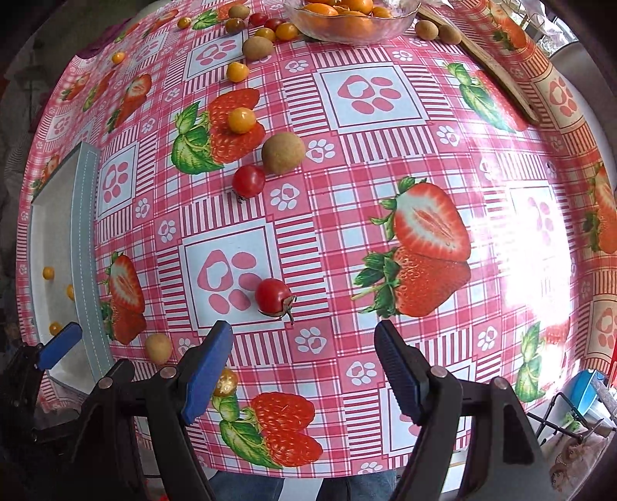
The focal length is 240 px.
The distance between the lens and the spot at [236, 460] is six inches.
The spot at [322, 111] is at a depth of six inches.
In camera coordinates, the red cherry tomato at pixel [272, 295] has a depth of five inches.
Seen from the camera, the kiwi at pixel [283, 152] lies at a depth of five inches.
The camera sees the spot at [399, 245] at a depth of six inches.
